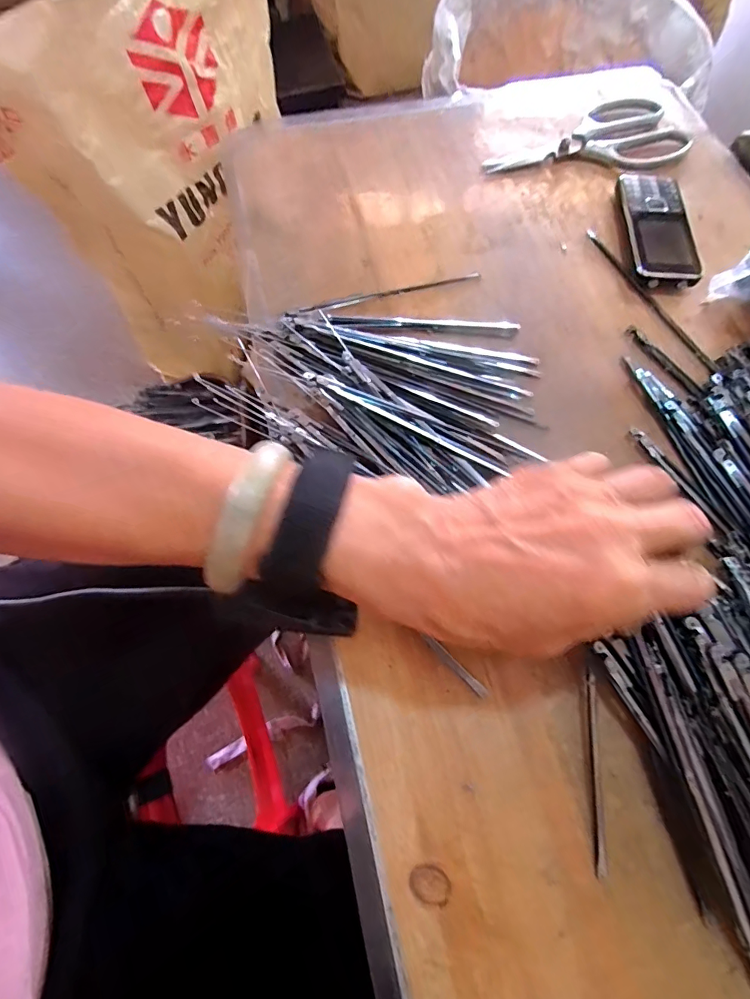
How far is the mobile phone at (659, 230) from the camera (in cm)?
39.9
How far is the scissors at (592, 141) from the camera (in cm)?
44.4
